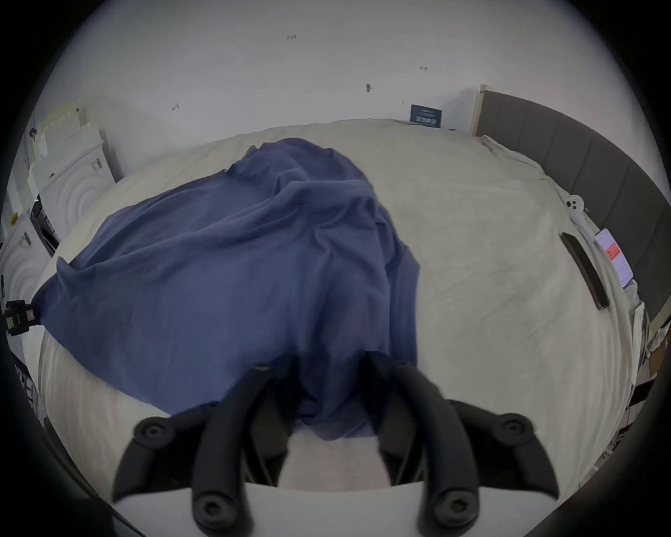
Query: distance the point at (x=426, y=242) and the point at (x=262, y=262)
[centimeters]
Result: 17.2 centimeters.
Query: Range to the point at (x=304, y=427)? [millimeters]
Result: 129 millimeters.
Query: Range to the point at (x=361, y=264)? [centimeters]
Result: 19.1 centimeters.
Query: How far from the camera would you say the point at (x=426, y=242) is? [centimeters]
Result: 17.9 centimeters.
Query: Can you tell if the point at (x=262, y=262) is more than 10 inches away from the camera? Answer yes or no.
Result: No.
